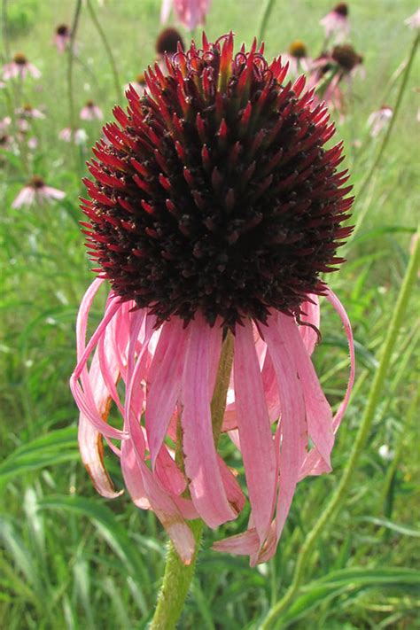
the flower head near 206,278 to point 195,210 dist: 0.009 m
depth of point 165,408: 0.109 m
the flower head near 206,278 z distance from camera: 0.109 m
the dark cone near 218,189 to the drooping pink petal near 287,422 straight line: 0.030 m
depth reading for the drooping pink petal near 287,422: 0.110 m
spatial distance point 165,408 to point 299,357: 0.018 m
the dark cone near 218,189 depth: 0.110 m
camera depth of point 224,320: 0.110 m
